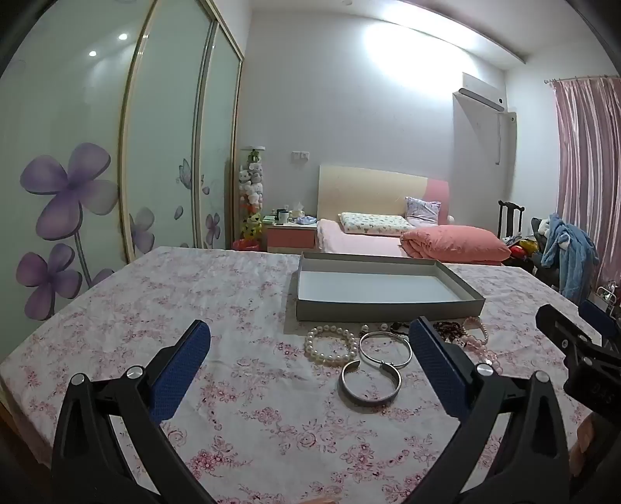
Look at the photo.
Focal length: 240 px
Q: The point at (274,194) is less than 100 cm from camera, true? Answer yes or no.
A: No.
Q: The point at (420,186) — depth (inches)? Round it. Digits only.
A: 91
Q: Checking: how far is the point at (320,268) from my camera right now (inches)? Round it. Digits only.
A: 20
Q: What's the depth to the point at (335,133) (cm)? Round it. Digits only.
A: 221
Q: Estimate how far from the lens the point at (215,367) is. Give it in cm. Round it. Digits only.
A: 23
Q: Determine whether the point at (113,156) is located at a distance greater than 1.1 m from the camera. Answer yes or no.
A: No.
